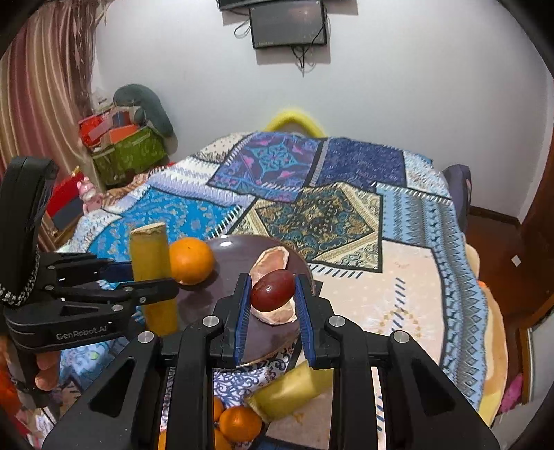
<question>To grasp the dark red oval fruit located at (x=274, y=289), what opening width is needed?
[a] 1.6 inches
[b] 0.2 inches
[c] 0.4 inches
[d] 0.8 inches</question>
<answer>d</answer>
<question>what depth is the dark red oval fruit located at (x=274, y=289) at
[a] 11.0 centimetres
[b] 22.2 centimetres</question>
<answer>a</answer>
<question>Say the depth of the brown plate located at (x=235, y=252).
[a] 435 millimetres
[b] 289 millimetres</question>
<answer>b</answer>
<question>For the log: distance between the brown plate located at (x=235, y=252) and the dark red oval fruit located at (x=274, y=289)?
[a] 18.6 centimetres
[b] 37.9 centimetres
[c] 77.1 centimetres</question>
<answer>a</answer>
